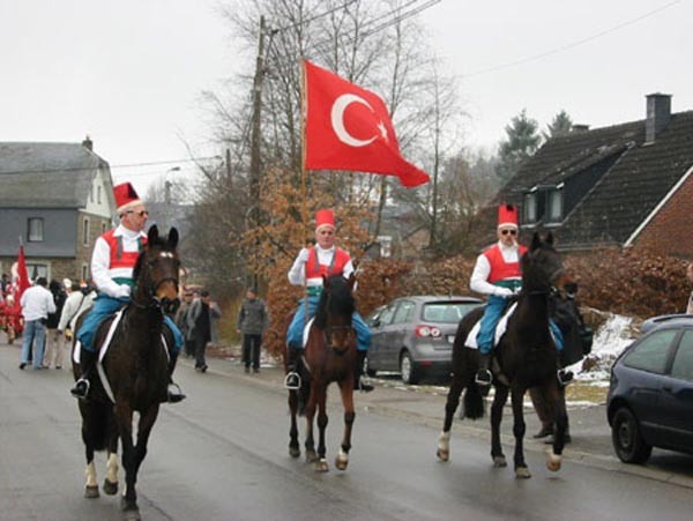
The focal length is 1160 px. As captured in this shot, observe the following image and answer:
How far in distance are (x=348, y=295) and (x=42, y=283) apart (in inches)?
729

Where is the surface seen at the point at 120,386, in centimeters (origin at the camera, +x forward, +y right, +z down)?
(945, -185, 103)

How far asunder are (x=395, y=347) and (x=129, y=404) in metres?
13.7

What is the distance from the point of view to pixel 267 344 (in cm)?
2870

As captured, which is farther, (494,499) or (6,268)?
(6,268)

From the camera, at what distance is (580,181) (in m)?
43.8

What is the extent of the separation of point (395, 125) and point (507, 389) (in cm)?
3007

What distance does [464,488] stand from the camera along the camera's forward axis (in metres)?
10.6

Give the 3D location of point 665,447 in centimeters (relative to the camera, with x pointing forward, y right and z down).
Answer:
(1155, 319, 187)

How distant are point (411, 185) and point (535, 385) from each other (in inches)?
224

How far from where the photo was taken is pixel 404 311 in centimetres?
2298

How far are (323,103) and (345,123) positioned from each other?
1.44 ft

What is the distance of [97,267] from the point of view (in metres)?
10.1

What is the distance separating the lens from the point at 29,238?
7900 cm

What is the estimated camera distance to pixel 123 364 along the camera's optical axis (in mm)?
9445

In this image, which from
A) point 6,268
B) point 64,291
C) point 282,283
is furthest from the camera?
point 6,268

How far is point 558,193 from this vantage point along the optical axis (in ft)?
145

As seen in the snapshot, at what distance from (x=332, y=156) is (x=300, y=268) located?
3.91 m

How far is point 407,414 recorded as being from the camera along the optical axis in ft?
58.1

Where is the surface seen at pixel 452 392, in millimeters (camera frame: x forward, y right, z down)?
(13078, 1195, 1489)

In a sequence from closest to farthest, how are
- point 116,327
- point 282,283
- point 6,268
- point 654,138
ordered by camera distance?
point 116,327, point 282,283, point 654,138, point 6,268

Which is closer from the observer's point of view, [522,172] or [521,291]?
[521,291]

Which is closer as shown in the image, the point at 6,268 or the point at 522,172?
the point at 522,172
